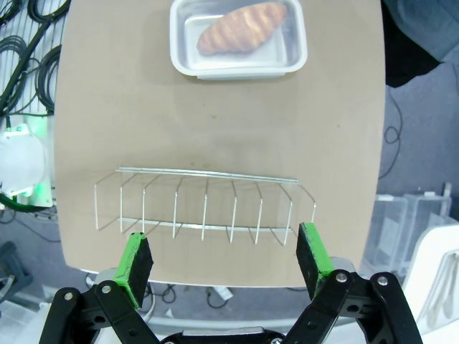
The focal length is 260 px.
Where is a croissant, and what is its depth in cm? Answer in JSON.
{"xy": [247, 26], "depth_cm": 34.1}
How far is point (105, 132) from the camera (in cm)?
40.6
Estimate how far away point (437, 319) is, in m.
0.527
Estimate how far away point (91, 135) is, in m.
0.405
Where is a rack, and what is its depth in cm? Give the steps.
Location: (191, 185)
Edge pixels: (201, 239), (207, 171)
Size in the image = √((207 − 201)² + (239 − 171)²) = 68 px
Real size ≈ 11.7 cm
Depth = focal length × real size / size in the image = 260 × 11.7 / 68 = 44.7 cm
